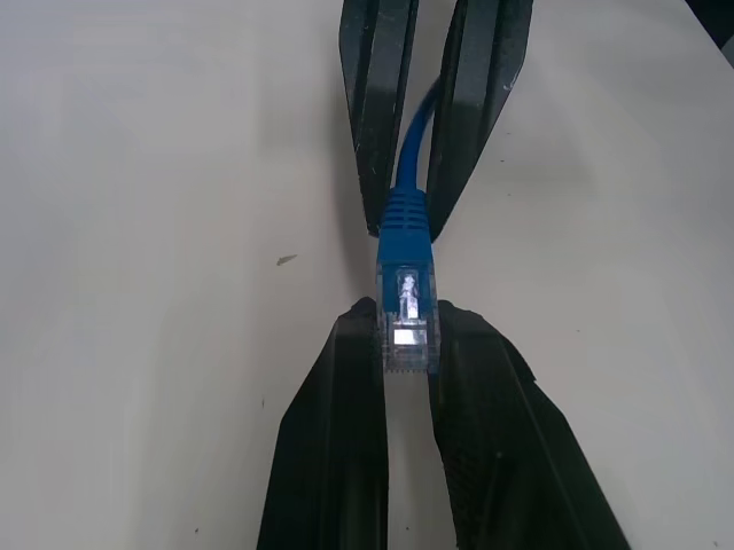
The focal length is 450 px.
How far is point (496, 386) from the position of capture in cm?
6.8

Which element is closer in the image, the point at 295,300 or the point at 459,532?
the point at 459,532

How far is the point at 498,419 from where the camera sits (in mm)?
63

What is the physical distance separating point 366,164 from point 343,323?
36mm

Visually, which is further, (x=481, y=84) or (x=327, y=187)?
(x=327, y=187)

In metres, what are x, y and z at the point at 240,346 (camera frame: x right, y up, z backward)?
(-0.033, -0.018, -0.116)

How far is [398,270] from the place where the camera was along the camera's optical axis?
0.288ft

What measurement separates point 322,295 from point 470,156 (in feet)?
0.170

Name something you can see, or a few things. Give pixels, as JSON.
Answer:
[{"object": "blue ethernet cable", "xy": [406, 245]}]

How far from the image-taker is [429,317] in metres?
0.085

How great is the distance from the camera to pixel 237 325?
11.9cm

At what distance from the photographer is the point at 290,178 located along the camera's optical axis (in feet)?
0.466

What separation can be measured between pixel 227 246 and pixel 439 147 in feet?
0.226

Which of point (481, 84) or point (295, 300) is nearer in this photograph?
point (481, 84)

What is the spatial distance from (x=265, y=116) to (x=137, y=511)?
0.123m

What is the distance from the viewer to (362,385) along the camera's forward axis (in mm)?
70

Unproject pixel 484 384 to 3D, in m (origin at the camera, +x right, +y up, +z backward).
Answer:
(0.018, -0.016, -0.068)

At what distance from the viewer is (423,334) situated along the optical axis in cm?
8.3
